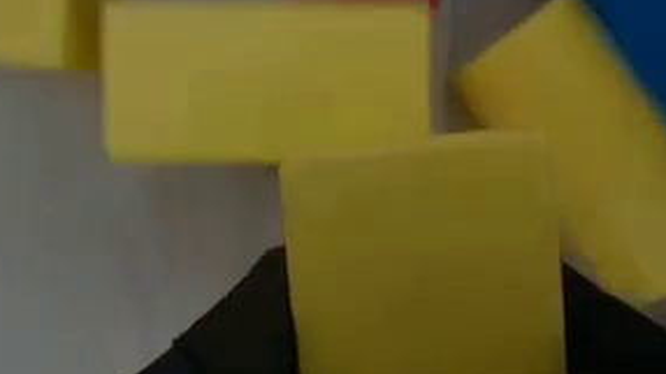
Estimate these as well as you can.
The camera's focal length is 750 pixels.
point (467, 121) camera depth: 168 millimeters
depth order point (33, 47) vs the yellow block seen at (421, 268) - farther: point (33, 47)
point (135, 119) camera depth: 138 millimeters
est. distance the yellow block seen at (421, 268) to point (467, 121): 90 millimeters
